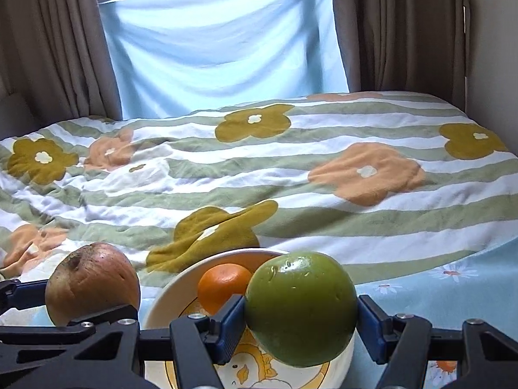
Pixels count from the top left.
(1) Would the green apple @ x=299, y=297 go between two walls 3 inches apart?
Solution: yes
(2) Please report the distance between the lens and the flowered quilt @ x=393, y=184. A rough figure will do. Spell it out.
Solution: twenty-nine inches
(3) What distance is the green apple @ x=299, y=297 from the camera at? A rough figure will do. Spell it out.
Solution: five inches
